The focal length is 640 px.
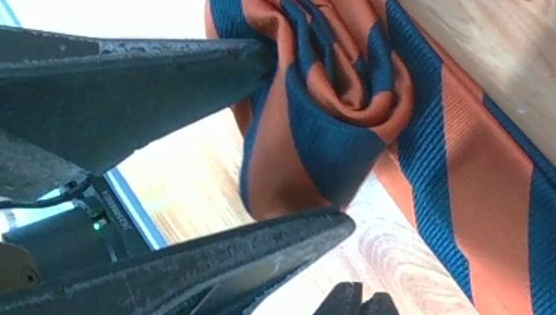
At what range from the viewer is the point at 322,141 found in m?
0.143

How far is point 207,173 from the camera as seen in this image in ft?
0.998

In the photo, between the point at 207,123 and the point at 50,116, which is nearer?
the point at 50,116

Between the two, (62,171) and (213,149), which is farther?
(213,149)

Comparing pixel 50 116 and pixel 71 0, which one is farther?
pixel 71 0

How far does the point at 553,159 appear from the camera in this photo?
13.5cm

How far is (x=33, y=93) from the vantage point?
0.467 feet

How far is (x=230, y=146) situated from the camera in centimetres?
27.5

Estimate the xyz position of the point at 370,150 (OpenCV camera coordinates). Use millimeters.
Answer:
(21, -1, 144)

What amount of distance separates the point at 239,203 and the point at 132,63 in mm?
146

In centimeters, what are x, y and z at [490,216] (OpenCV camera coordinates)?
(4.9, 1.3, 14.2)

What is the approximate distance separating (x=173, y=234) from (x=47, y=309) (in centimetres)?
26.7

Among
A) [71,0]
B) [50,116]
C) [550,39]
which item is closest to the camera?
[550,39]

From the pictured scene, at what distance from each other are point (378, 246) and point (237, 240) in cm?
8.5

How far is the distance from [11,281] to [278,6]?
92mm

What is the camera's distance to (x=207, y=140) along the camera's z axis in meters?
0.291

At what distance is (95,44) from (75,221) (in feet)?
1.008

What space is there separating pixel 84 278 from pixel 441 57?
91 millimetres

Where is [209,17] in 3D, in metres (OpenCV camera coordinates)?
(-0.017, -0.036, 0.178)

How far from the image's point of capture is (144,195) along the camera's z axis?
397 millimetres

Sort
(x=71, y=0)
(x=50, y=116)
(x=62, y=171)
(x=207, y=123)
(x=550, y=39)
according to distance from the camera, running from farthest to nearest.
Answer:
(x=71, y=0) > (x=207, y=123) > (x=62, y=171) > (x=50, y=116) > (x=550, y=39)

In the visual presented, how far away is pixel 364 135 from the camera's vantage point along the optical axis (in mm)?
142

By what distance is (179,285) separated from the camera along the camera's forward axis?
4.81 inches
